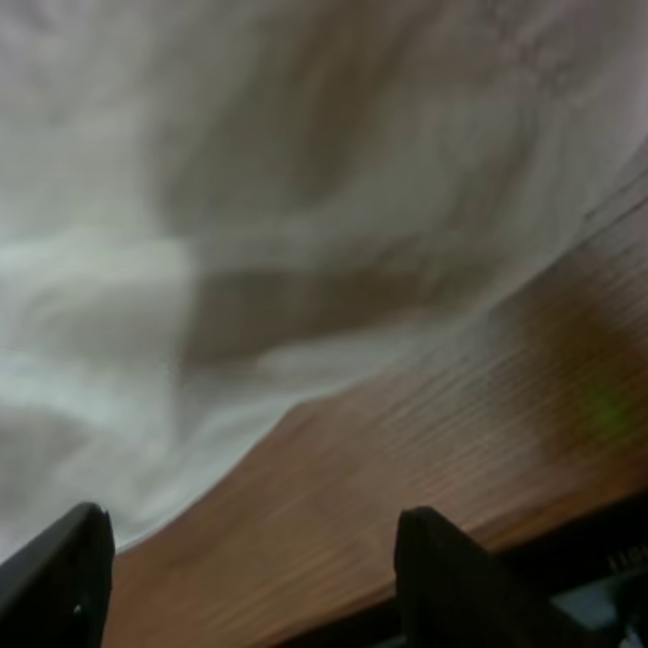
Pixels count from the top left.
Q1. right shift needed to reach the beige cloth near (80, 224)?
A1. no

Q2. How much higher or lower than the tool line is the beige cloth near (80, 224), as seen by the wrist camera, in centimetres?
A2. 2.5 centimeters up

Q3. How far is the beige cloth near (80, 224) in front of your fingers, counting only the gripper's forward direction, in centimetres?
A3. ~9.8 centimeters

